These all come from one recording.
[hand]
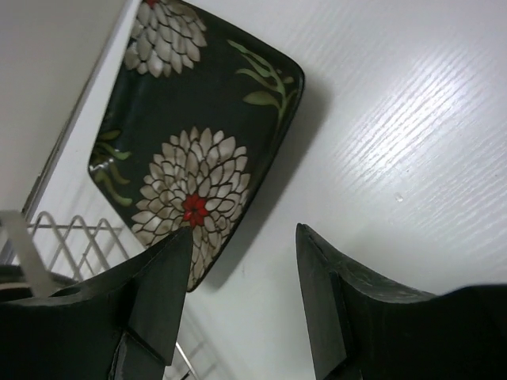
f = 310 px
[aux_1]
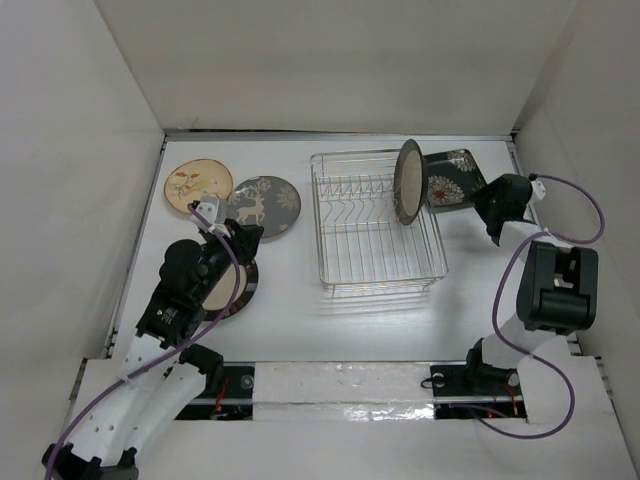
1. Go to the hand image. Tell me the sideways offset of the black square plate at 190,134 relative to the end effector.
left: 49 mm
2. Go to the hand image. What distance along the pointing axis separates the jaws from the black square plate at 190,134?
128 mm
